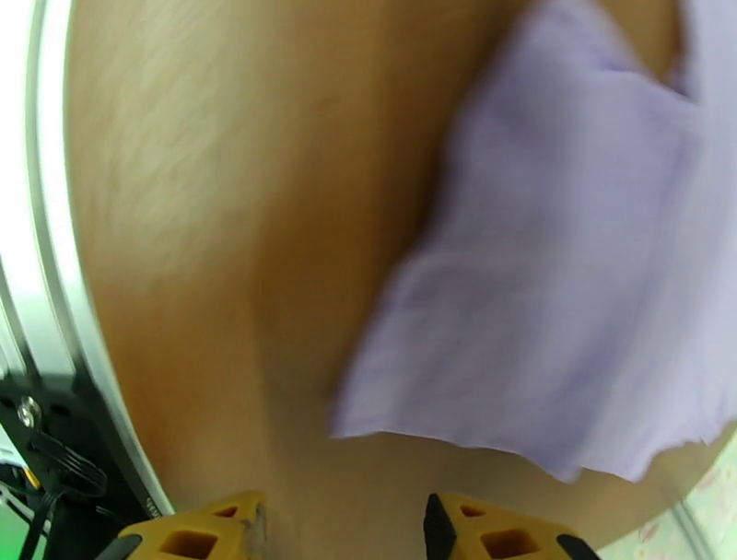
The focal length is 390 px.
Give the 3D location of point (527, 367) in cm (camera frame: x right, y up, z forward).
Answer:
(6.6, -2.4, 14.2)

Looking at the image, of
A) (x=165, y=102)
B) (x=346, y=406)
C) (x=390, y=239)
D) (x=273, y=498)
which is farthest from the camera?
(x=273, y=498)

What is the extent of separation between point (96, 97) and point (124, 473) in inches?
6.38

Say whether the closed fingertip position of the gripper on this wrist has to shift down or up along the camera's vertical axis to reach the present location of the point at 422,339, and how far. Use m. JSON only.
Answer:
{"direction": "up", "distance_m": 0.038}

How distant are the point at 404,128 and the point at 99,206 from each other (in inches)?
3.41

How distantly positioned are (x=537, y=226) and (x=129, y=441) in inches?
6.96

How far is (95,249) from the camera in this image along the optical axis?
0.094m

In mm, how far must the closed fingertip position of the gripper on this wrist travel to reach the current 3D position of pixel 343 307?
56

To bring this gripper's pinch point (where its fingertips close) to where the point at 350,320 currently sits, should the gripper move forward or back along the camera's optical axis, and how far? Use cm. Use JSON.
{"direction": "forward", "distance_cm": 2.9}

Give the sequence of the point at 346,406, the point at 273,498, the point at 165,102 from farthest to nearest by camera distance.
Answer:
1. the point at 273,498
2. the point at 346,406
3. the point at 165,102

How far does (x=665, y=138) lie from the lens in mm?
96

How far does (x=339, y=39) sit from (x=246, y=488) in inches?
7.01

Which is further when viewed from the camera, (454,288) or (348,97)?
(454,288)

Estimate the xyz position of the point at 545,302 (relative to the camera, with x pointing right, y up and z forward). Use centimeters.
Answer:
(6.5, 0.1, 12.6)

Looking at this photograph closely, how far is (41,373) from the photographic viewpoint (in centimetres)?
10.0

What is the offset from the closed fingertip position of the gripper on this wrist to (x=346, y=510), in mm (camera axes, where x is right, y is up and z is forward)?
(-9, -57, 92)

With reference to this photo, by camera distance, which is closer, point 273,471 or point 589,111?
point 589,111

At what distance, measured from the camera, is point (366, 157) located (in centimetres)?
9.4

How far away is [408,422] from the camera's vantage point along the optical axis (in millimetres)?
147

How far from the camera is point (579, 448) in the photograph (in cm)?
18.9

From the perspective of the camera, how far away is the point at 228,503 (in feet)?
0.251

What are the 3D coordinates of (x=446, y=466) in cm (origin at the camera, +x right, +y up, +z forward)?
(4.1, -7.6, 17.0)

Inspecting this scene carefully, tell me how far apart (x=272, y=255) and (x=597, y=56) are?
11.8 cm

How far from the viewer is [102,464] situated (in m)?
0.131

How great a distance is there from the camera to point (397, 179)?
98 mm

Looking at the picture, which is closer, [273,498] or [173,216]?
[173,216]

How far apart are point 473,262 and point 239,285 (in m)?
0.069
